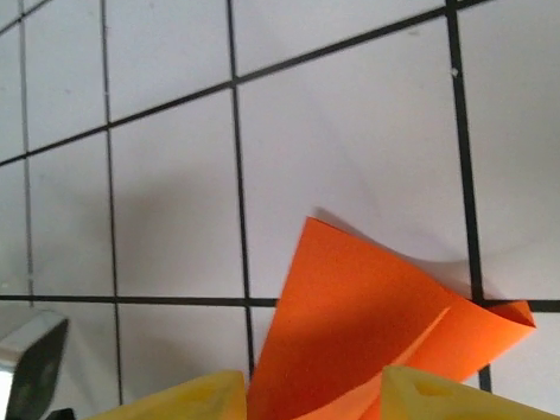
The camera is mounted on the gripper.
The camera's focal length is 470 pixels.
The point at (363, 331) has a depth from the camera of 17.4 centimetres.
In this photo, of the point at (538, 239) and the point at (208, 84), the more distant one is the point at (208, 84).
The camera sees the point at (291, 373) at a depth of 19.4 centimetres.
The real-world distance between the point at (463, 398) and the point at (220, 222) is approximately 16.0 centimetres.
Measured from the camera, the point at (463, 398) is 7.3 centimetres away.
